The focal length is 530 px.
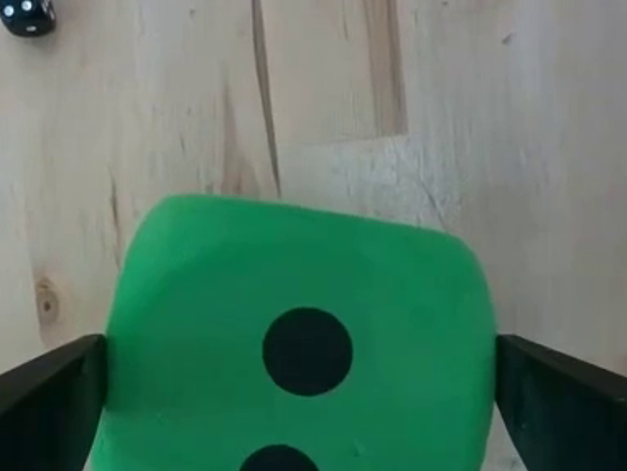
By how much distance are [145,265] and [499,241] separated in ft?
0.403

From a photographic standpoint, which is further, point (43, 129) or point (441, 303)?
point (43, 129)

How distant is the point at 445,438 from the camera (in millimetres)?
102

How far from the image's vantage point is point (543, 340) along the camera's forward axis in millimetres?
183

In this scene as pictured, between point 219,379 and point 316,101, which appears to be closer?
point 219,379

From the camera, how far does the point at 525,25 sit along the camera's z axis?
18.2 cm

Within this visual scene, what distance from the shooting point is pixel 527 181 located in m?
0.182

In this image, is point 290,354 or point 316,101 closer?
point 290,354

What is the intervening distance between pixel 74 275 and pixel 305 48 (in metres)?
0.108

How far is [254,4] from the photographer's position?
176mm

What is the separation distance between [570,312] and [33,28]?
0.198m

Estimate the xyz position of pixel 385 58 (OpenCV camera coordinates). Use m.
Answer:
(0.023, -0.057, 0.179)

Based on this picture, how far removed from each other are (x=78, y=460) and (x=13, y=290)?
0.352ft

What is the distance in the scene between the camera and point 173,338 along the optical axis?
9.9 cm

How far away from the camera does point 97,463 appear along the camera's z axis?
99 millimetres

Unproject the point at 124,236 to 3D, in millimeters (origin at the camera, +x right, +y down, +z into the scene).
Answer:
(-64, 0, 174)

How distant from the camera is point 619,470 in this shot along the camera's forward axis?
7.8cm

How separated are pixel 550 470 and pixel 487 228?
0.329 feet

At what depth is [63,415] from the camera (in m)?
0.082

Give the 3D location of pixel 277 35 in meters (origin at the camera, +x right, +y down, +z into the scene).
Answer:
(-0.012, -0.065, 0.177)

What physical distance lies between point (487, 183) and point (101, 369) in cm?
13.5
